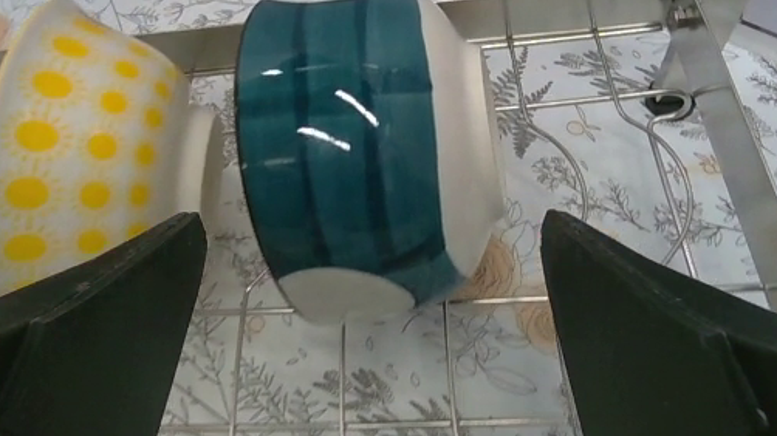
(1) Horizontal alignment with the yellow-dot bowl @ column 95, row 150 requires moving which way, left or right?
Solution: left
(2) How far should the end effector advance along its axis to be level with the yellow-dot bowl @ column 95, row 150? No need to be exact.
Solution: 0.03 m
